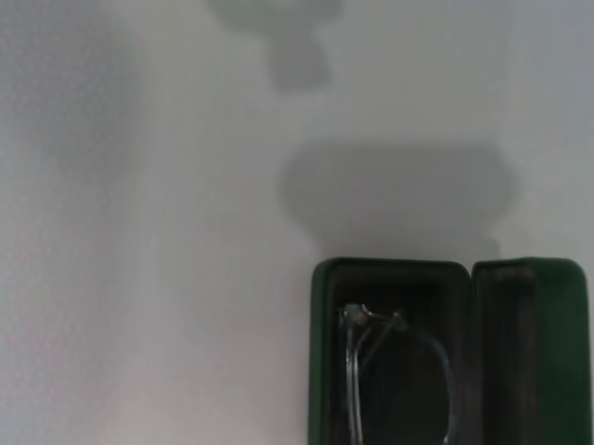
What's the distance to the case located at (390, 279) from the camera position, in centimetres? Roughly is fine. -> 23 centimetres.
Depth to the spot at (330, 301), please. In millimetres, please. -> 218 millimetres.
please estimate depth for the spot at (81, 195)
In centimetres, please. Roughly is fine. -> 21 centimetres.
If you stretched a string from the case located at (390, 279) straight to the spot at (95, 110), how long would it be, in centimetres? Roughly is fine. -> 13 centimetres.
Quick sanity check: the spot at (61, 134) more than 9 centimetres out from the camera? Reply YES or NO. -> YES.
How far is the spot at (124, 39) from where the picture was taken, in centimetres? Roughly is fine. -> 22 centimetres.
